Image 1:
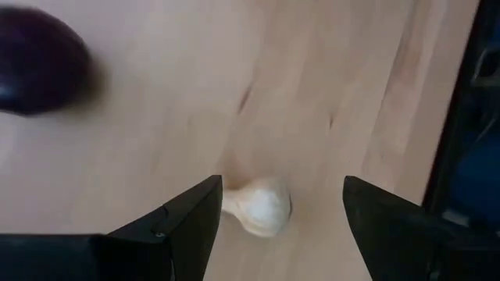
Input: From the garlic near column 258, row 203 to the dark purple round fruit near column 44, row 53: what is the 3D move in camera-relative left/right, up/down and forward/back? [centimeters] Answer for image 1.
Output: 12.3 centimeters left, 9.7 centimeters up, 5.3 centimeters back.
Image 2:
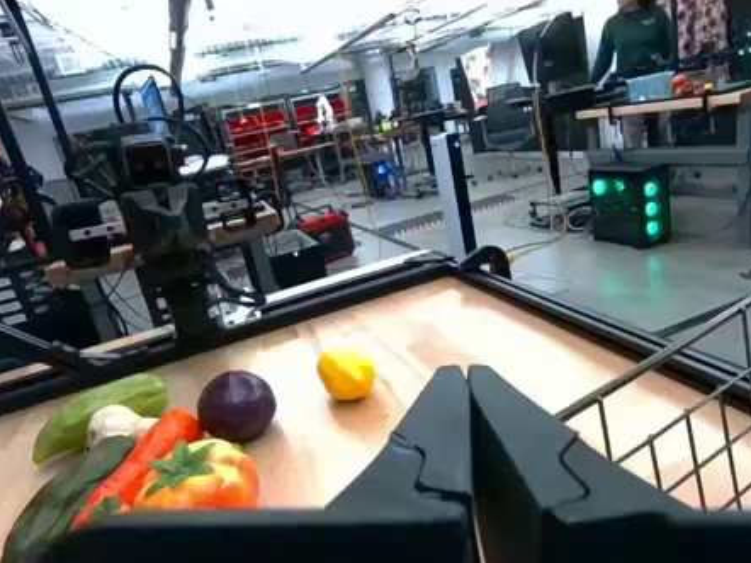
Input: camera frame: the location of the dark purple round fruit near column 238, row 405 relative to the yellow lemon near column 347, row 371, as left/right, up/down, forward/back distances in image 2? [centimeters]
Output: 9.2 centimeters left, 2.6 centimeters down, 2.7 centimeters back.
